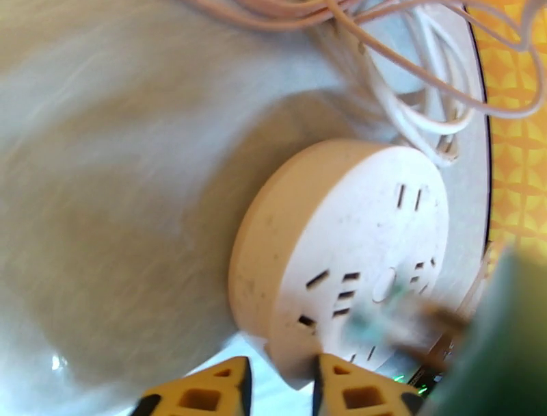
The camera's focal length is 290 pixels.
1. How much distance separates the camera from the spot at [370, 391] (cm)?
6.7 centimeters
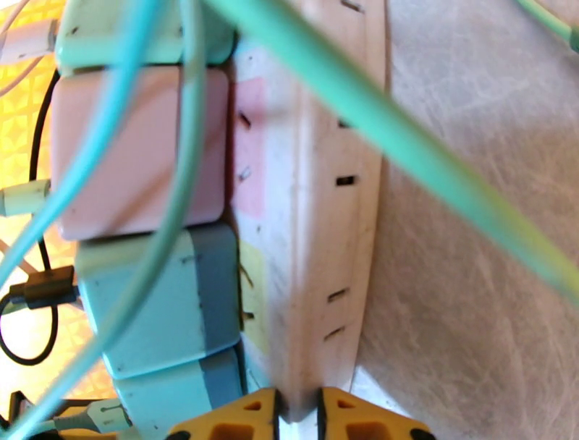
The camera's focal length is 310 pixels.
2. How much distance separates the camera from the spot at [265, 277] (cm)?
7.5 centimeters
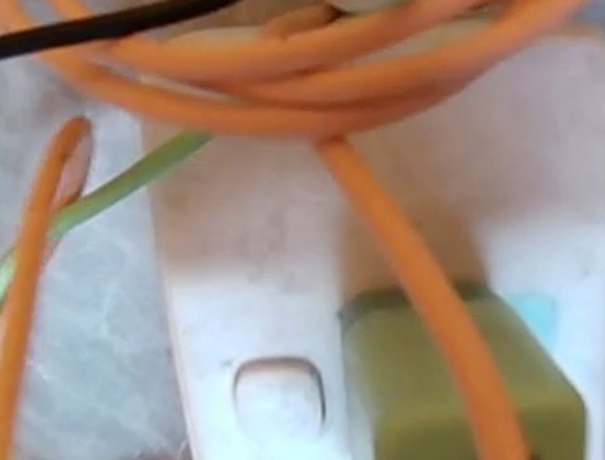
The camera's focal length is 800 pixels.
3. How much distance separates the camera from the spot at [283, 319] (cm)?
13.2 centimeters
